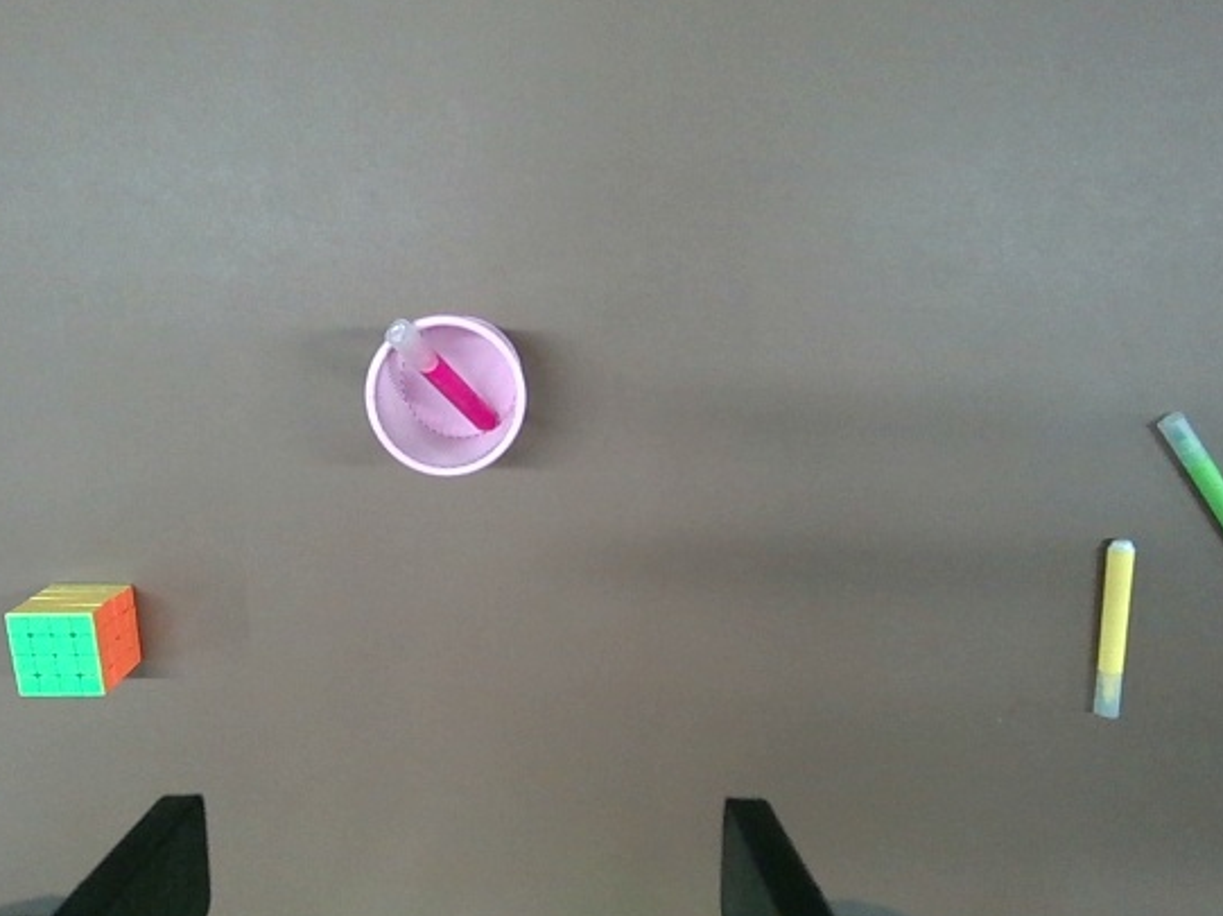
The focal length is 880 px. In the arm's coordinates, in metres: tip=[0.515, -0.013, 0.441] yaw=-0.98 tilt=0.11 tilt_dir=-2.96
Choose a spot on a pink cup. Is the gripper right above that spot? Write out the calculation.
Pink cup: at (426, 433)
Where the gripper would land: (532, 491)
Error right in the picture ≈ -0.068 m
Error up in the picture ≈ 0.042 m
Picture right, in the arm's axes = (cos(yaw), sin(yaw)) = (cos(-0.98), sin(-0.98)) = (0.557, -0.830)
Picture up, in the arm's axes = (-sin(yaw), cos(yaw)) = (0.830, 0.557)
Move = error right * picture right + error up * picture up = -0.068 * (0.557, -0.830) + 0.042 * (0.830, 0.557) = (-0.003, 0.080) m
Goal = tip + move = (0.515, -0.013) + (-0.003, 0.080) = (0.512, 0.067) m
Distance to move = sqrt((-0.003)^2 + 0.080^2) = 0.080 m
Lined up (within 0.02 m)? 0.080 >= 0.02, so no
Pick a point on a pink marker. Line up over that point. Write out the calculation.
Pink marker: at (405, 340)
Where the gripper would land: (532, 491)
Error right in the picture ≈ -0.064 m
Error up in the picture ≈ 0.100 m
Picture right, in the arm's axes = (cos(yaw), sin(yaw)) = (cos(-0.98), sin(-0.98)) = (0.557, -0.830)
Picture up, in the arm's axes = (-sin(yaw), cos(yaw)) = (0.830, 0.557)
Move = error right * picture right + error up * picture up = -0.064 * (0.557, -0.830) + 0.100 * (0.830, 0.557) = (0.047, 0.109) m
Goal = tip + move = (0.515, -0.013) + (0.047, 0.109) = (0.562, 0.096) m
Distance to move = sqrt(0.047^2 + 0.109^2) = 0.119 m
Lined up before the move (within 0.02 m)? 0.119 >= 0.02, so no
